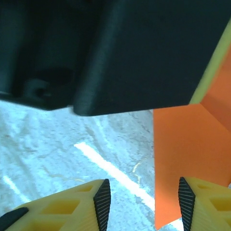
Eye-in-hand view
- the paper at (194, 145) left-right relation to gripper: Right.
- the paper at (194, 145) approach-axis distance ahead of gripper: 5 cm.
